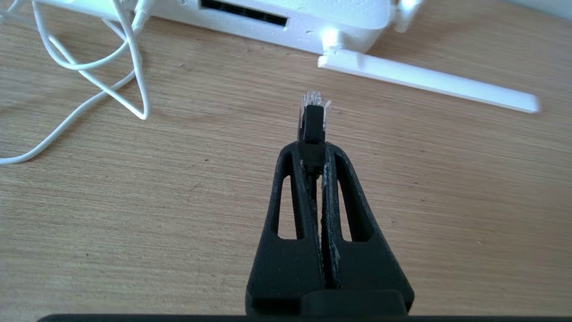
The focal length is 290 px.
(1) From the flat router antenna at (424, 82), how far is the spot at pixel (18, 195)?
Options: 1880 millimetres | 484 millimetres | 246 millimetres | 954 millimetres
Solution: 246 millimetres
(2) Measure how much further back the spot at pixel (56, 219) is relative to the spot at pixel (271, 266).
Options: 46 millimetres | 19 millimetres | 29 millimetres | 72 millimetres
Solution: 72 millimetres
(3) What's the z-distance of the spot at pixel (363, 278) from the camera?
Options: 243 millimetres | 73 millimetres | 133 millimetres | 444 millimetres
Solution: 73 millimetres
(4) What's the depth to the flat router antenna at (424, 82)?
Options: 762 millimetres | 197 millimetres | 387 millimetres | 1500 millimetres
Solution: 197 millimetres
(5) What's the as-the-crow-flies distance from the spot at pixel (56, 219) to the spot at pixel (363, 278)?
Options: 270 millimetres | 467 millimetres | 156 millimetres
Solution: 156 millimetres
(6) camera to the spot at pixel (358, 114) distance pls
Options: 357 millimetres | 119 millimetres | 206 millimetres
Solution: 206 millimetres
